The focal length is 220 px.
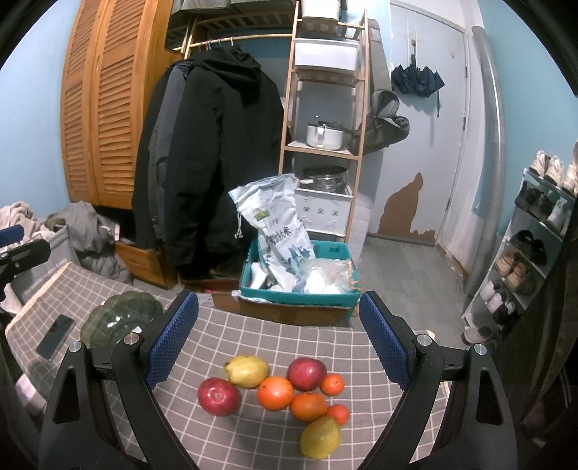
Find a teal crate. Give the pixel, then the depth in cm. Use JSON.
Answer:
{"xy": [299, 288], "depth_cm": 65.0}

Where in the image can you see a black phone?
(56, 335)

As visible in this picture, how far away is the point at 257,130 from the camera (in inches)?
29.99

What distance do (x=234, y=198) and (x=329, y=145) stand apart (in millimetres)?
428

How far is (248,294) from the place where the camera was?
613mm

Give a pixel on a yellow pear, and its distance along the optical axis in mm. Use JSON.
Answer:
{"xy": [246, 370], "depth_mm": 321}

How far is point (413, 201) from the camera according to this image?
150.8 centimetres

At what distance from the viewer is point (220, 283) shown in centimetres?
92.8

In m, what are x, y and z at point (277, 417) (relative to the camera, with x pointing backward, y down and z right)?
(-0.293, 0.322, -0.004)

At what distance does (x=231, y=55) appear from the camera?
58.1 centimetres

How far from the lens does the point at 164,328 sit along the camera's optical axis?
0.078m

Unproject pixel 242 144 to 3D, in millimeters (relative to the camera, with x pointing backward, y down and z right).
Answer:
(-659, -284, -118)

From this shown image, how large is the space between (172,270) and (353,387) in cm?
95.3

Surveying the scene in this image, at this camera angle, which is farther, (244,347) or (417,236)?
(417,236)

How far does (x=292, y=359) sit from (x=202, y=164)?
22.45 inches

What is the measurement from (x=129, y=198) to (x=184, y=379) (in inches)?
31.03

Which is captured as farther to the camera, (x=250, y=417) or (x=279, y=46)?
(x=279, y=46)

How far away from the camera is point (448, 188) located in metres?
1.388

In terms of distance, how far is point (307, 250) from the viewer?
764 millimetres

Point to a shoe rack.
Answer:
(531, 249)

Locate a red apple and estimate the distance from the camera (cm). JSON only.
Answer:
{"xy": [219, 396], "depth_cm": 27.3}

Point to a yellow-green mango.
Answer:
[320, 437]

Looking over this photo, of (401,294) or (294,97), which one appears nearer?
(294,97)
